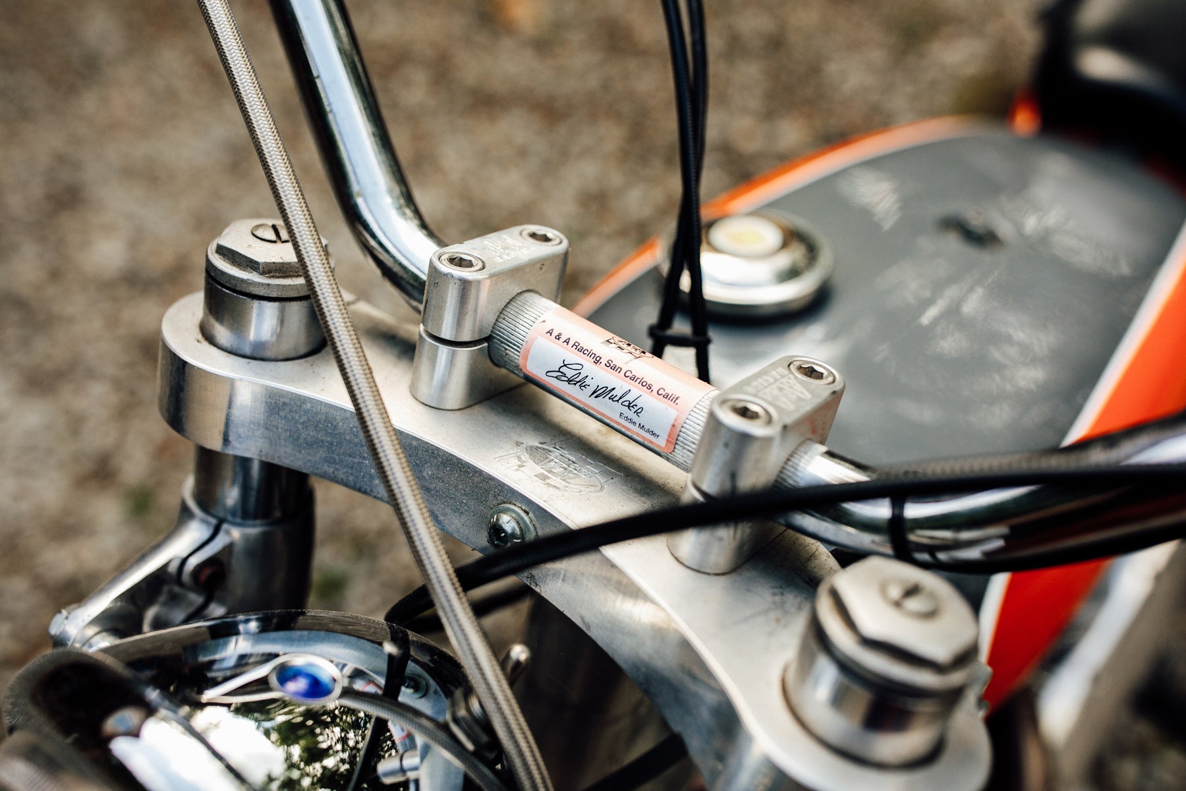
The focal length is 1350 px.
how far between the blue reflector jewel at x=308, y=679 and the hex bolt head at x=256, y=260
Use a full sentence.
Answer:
In the real scene, the blue reflector jewel at x=308, y=679 and the hex bolt head at x=256, y=260 are separated by 143 mm, point to point.
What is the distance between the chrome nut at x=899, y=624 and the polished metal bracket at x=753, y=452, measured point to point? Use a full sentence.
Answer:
The real-world distance between the chrome nut at x=899, y=624 and the polished metal bracket at x=753, y=452 is approximately 69 mm.
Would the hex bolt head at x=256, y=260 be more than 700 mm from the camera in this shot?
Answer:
no
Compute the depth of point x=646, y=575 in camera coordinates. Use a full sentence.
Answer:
From the viewpoint of this photo, point x=646, y=575 is 397 mm away.
